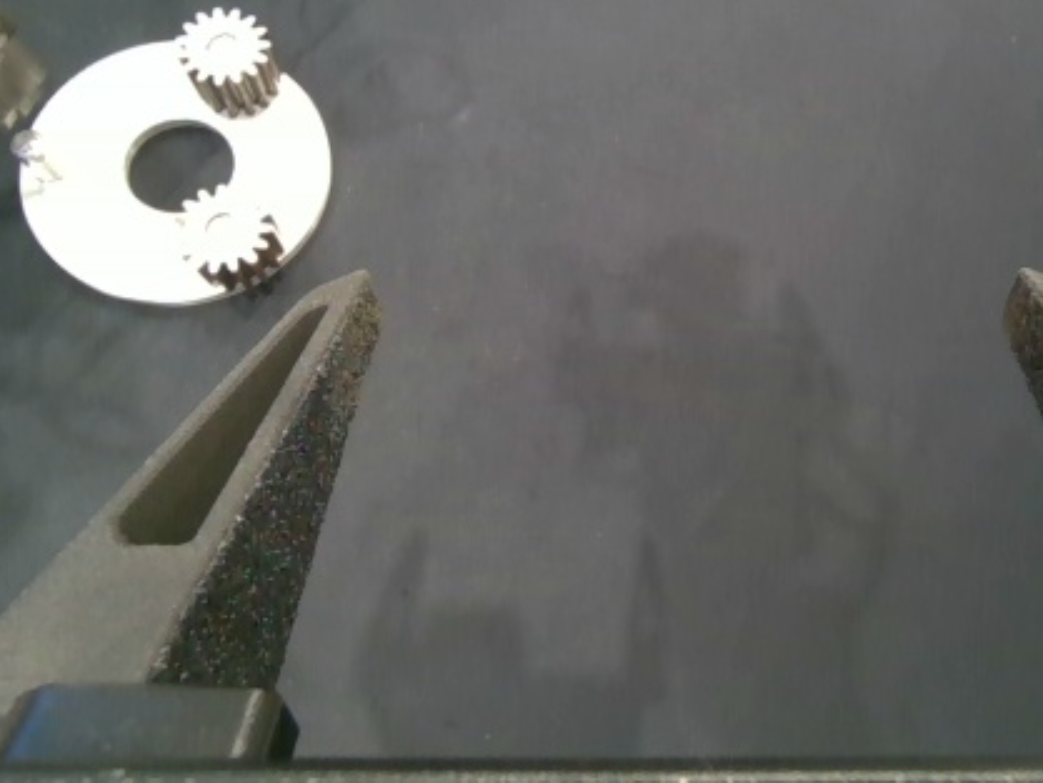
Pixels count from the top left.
Question: the gear at pixel <223, 48> how wide
Answer: 0.038 m

Question: How far away from the viewer does the gear at pixel <223, 48> sit?
Answer: 0.376 m

